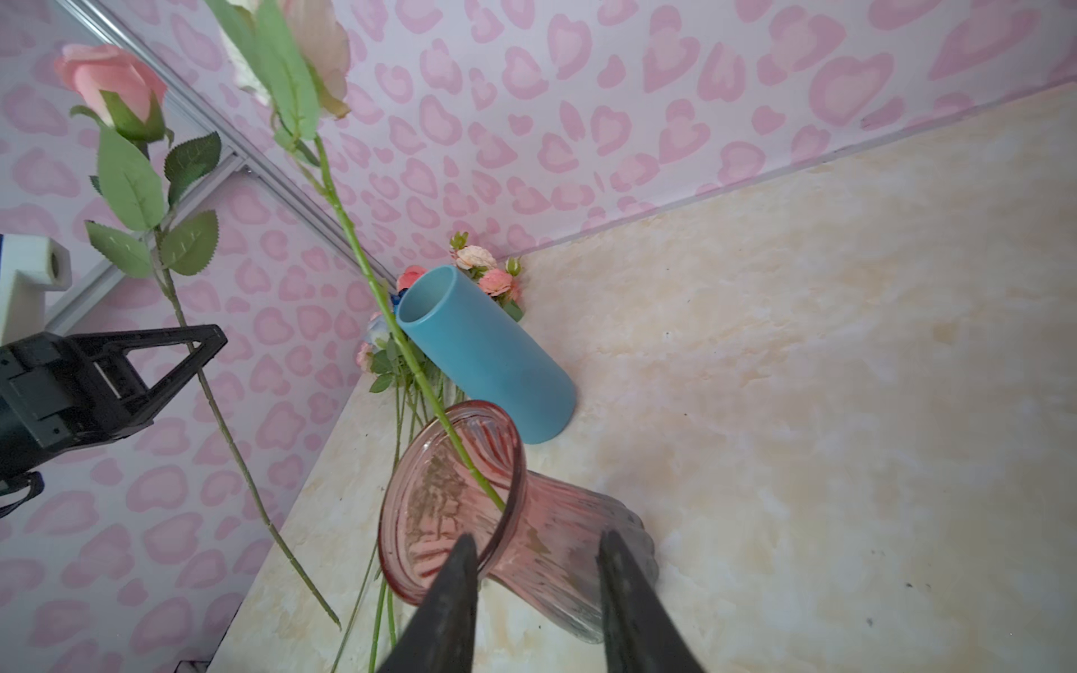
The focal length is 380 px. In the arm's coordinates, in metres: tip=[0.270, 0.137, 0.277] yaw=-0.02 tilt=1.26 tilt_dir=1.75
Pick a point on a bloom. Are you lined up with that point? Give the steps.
Bloom: pixel (99, 68)
Going straight down, the gripper lands at: (736, 646)
Offset right in the picture ≈ -0.243 m
Offset up in the picture ≈ 0.288 m
Picture right, in the arm's axes = (cos(yaw), sin(yaw)) = (cos(-0.02), sin(-0.02)) = (1.000, -0.020)
Picture up, in the arm's axes = (-sin(yaw), cos(yaw)) = (0.020, 1.000)
Move = offset right × picture right + offset up × picture up = -0.243 × (1.000, -0.020) + 0.288 × (0.020, 1.000) = (-0.237, 0.293) m
Goal = tip + move = (0.270, 0.137) + (-0.237, 0.293) = (0.033, 0.430) m
Length of the move = √((-0.237)² + 0.293²) = 0.377 m
Lined up (within 0.02 m)? 0.377 ≥ 0.02, so no
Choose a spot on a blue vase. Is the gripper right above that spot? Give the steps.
Blue vase: pixel (484, 351)
Going straight down, the gripper lands at: (736, 646)
Offset right in the picture ≈ -0.123 m
Offset up in the picture ≈ 0.201 m
Picture right, in the arm's axes = (cos(yaw), sin(yaw)) = (cos(-0.02), sin(-0.02)) = (1.000, -0.020)
Picture up, in the arm's axes = (-sin(yaw), cos(yaw)) = (0.020, 1.000)
Move = offset right × picture right + offset up × picture up = -0.123 × (1.000, -0.020) + 0.201 × (0.020, 1.000) = (-0.119, 0.203) m
Goal = tip + move = (0.270, 0.137) + (-0.119, 0.203) = (0.151, 0.340) m
Length of the move = √((-0.119)² + 0.203²) = 0.235 m
Lined up (within 0.02 m)? 0.235 ≥ 0.02, so no
